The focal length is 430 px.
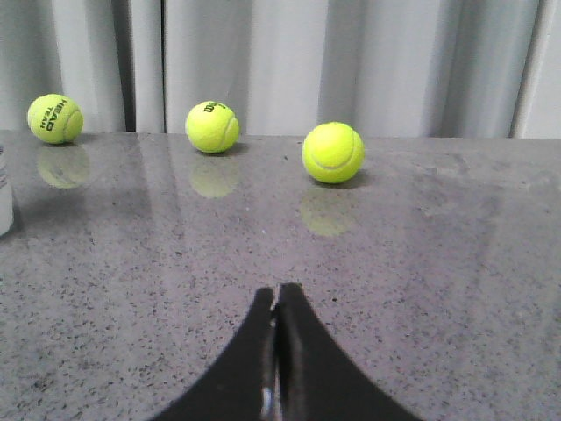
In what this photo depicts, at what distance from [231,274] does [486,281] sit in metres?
0.178

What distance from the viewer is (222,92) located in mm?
655

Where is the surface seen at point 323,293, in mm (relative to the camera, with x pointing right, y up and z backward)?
(30, -62, -287)

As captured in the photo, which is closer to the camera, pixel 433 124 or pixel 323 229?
pixel 323 229

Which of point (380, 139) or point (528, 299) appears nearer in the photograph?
point (528, 299)

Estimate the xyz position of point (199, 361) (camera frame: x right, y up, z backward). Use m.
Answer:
(-0.041, -0.085, -0.229)

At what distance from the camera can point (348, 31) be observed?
0.617 meters

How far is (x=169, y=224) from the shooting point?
0.375 metres

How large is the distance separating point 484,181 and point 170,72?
0.441 metres

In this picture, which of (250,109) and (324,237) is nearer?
(324,237)

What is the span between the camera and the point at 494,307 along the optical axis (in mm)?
277

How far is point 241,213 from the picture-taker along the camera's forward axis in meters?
0.398

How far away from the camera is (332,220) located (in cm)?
38.8

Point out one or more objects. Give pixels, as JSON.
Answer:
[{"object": "can", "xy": [4, 201]}]

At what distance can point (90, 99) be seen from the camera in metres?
0.629

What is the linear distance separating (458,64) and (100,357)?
0.621 m

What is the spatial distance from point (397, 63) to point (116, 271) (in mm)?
498

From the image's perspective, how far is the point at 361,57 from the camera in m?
0.634
